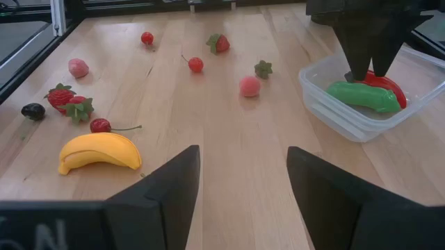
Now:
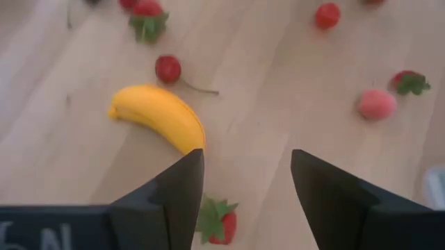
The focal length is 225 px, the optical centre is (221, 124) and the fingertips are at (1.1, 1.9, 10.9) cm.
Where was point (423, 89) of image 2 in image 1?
[272, 71]
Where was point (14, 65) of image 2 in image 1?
out of view
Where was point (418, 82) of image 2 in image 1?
[268, 68]
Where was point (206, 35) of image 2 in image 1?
[123, 103]
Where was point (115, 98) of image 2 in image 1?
[61, 151]
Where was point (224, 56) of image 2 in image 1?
[139, 108]
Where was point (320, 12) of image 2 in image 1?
[190, 64]
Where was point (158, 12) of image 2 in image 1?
[84, 99]
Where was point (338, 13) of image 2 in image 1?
[200, 60]
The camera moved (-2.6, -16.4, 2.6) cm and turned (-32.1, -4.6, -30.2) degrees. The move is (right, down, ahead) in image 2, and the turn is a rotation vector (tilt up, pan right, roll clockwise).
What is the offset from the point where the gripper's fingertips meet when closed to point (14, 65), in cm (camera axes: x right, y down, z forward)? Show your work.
In image 1: out of view, so can't triangulate
Estimated depth ≈ 19.9 cm
Right of the camera ≈ -18.5 cm
Down from the camera ≈ -5.3 cm
From the fingertips = (right, down, depth) - fingertips = (-18.5, -5.3, 19.9) - (1.1, 1.9, 10.9) = (-19.6, -7.2, 9.0) cm
Would the fingertips close on that exact spot? no
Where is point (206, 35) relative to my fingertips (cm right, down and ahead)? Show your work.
In image 1: (123, 103)
Lens distortion: small
Corrected for the turn = (123, 103) rotated by (32.1, 4.6, 30.2) degrees = (186, -101)
Disparity in y = -101 - 35 = -136 px
Pixels from centre = -101 - 124 = -225 px
Depth = (focal length · move down - pixels from centre · move ahead) / disparity = (225 · (-16.4) - (-225) · 2.6) / (-136) = (-3690 - (-585)) / (-136) = -3105 / (-136) = 22.8 cm
Right of the camera = (x - centre x) · depth / focal length = (206 - 221) · 22.8 / 225 = -1.5 cm
Down from the camera = (y - centre y) · depth / focal length = (35 - 124) · 22.8 / 225 = -9.0 cm
From the fingertips = (right, down, depth) - fingertips = (-1.5, -9.0, 22.8) - (1.1, 1.9, 10.9) = (-2.6, -10.9, 11.9) cm
Would the fingertips close on that exact spot? no
